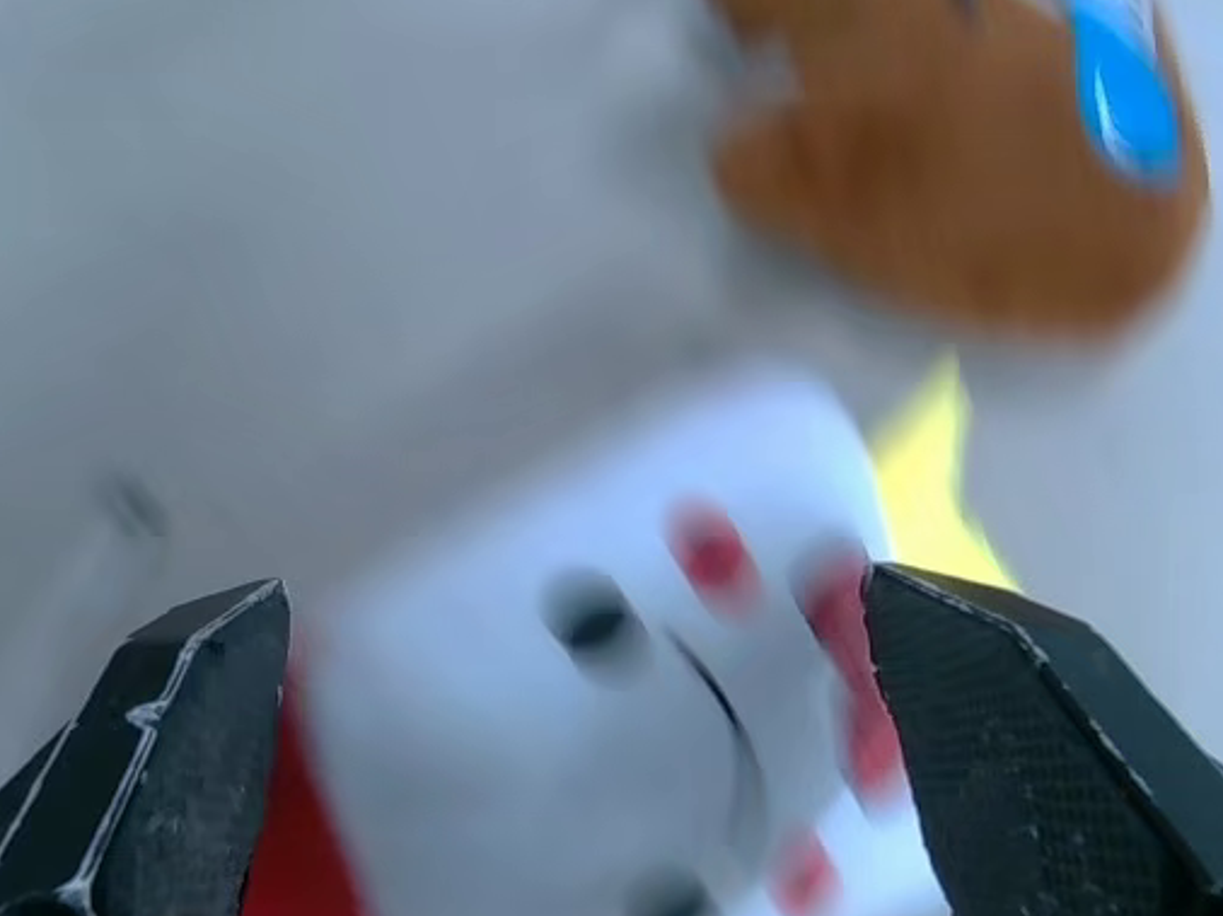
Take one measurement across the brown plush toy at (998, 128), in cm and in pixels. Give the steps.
True size ≈ 8.0 cm
Endpoints: (731, 128), (1197, 128)
Size in pixels = 1197 − 731 = 466 px
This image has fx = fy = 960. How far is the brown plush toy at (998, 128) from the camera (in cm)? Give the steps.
Depth = focal length × true size ÷ size in pixels = 960 × 8.0 ÷ 466 = 16.5 cm
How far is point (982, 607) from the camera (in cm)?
8.0
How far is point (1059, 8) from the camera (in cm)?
15.6
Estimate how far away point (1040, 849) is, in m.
0.07
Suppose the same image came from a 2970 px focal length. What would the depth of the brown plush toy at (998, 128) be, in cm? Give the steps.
Depth = focal length × true size ÷ size in pixels = 2970 × 8.0 ÷ 466 = 51.0 cm
